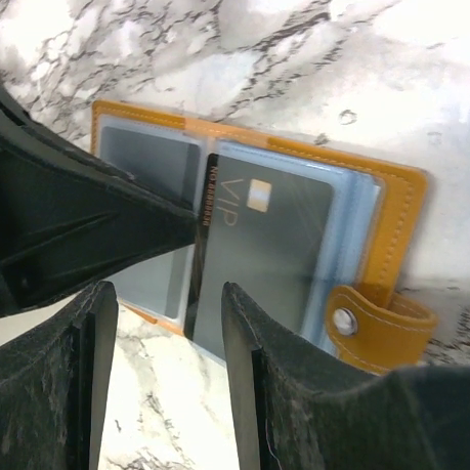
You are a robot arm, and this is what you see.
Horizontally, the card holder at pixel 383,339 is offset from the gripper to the right.
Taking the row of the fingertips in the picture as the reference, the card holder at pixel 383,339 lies below it.
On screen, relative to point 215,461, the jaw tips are higher.
